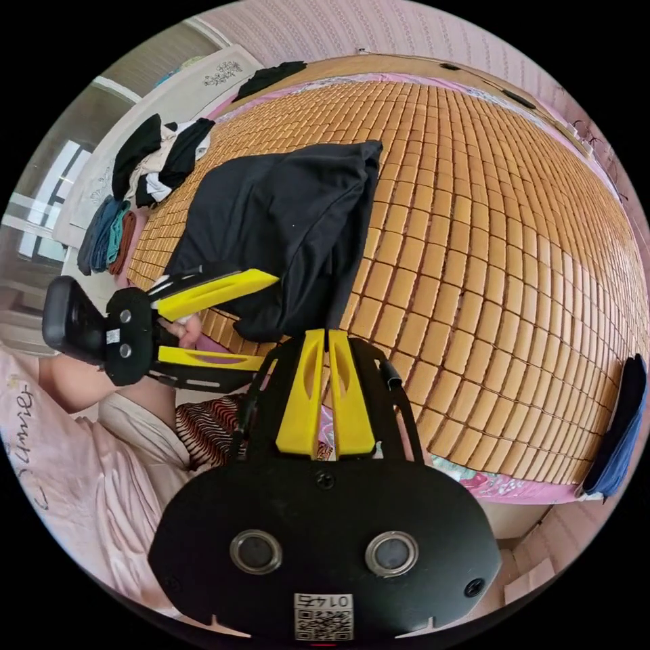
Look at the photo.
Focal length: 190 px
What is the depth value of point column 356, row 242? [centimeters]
Roughly 18.6 centimeters.
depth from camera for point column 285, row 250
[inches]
7.9 inches from the camera.
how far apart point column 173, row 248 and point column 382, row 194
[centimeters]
Approximately 43.1 centimeters.
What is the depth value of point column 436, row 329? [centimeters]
15.9 centimeters.
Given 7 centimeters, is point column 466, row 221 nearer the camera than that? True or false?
false
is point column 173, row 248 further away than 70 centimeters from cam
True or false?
false
